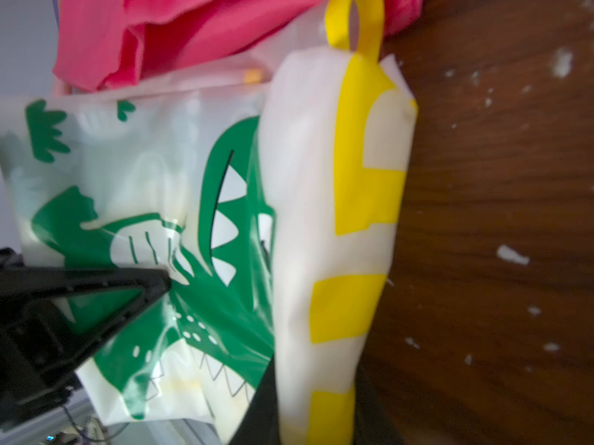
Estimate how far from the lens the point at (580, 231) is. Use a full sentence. The point at (580, 231) has a depth from the camera of 2.5 inches.
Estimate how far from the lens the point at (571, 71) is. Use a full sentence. The point at (571, 71) has a depth from the camera of 2.4 inches.
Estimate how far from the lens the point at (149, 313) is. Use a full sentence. The point at (149, 313) has a depth from the camera of 6.4 inches.
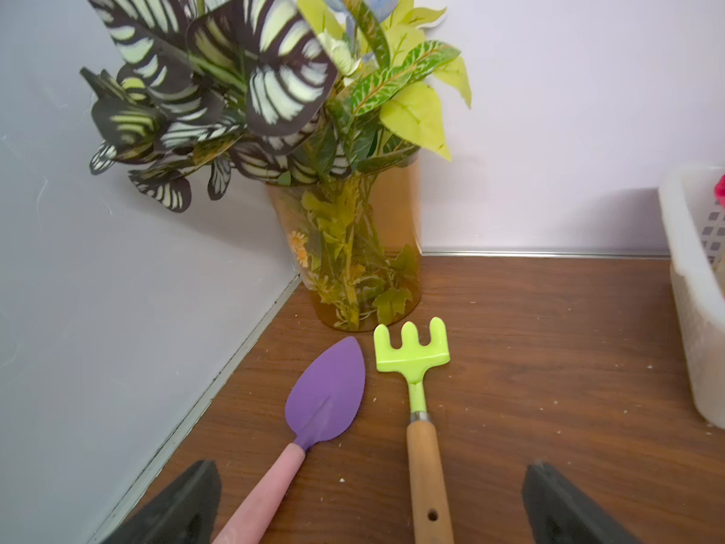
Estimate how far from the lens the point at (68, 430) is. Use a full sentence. The point at (68, 430) has a depth from the camera of 9.9 inches.
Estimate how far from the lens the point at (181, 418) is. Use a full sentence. The point at (181, 418) has a depth from the camera of 13.2 inches.
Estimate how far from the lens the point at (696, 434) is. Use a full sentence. The point at (696, 434) has a depth from the camera of 8.2 inches.
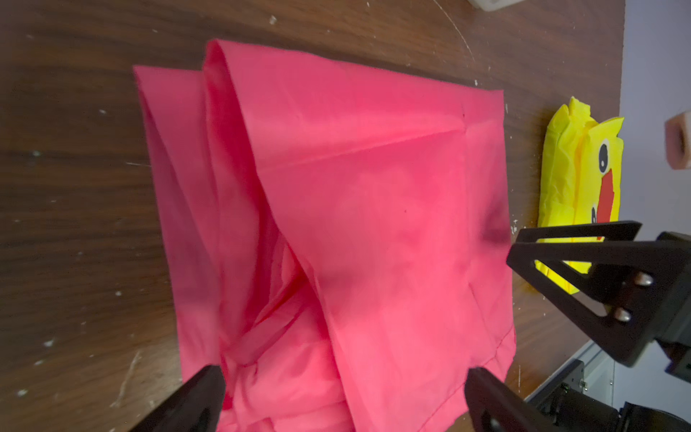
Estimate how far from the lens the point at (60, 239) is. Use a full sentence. The point at (60, 239) has a depth from the camera of 4.2 inches.
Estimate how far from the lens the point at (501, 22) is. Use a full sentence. The point at (501, 22) has a depth from the camera of 10.0 inches.
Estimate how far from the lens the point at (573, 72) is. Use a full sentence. The point at (573, 72) has a depth from the camera of 13.9 inches.
